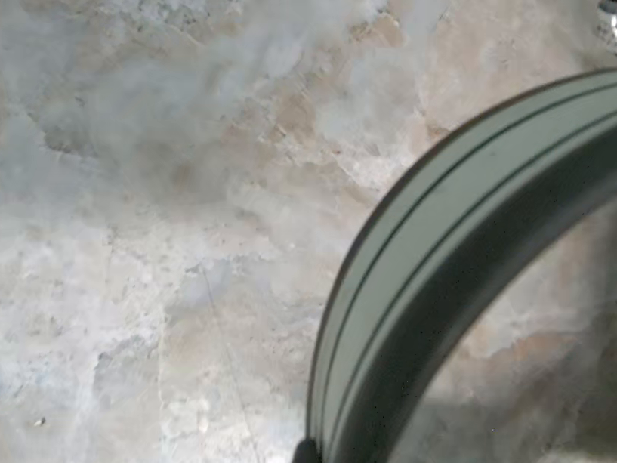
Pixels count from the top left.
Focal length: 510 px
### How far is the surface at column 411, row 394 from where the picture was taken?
Roughly 6.9 centimetres from the viewpoint.

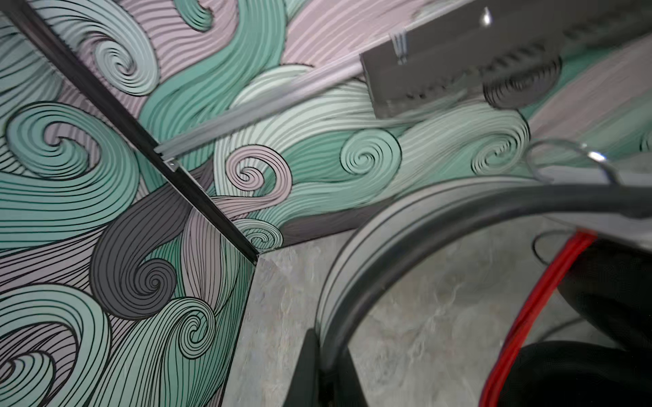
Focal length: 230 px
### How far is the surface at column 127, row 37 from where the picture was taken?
Roughly 40.2 centimetres from the viewpoint.

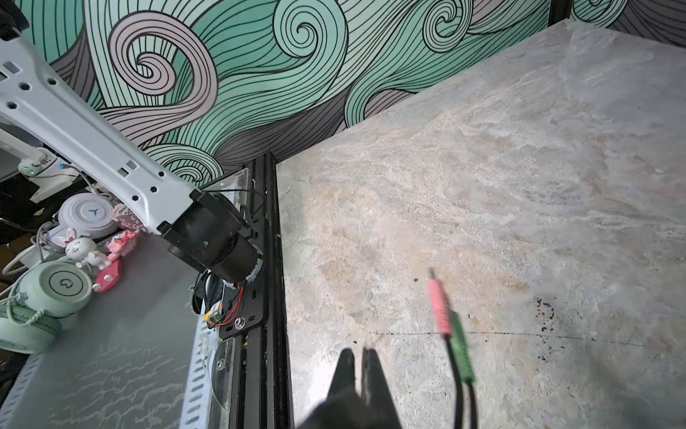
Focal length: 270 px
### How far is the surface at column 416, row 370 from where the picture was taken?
Roughly 28.0 centimetres from the viewpoint.

